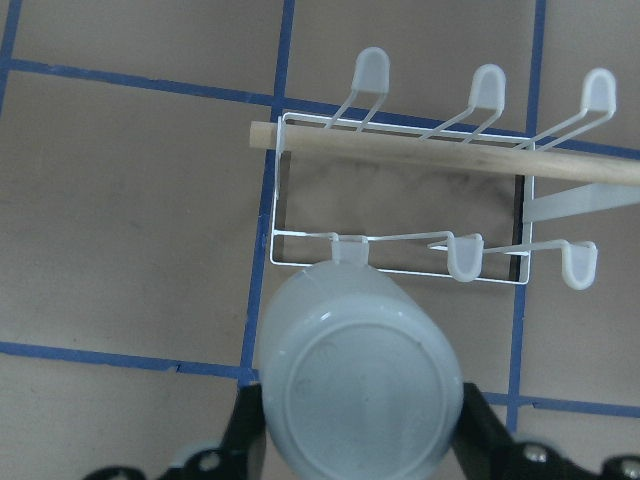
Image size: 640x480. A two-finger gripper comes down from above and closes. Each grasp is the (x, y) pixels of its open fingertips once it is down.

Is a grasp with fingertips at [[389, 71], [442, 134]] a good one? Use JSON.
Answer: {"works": false, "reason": "slips"}

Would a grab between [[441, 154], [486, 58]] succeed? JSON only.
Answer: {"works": true}

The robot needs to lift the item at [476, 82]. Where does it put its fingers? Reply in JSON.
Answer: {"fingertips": [[442, 79], [497, 139]]}

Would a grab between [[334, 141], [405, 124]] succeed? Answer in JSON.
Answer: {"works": false, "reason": "slips"}

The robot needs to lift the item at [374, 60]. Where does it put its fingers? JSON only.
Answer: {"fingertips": [[330, 78], [399, 108]]}

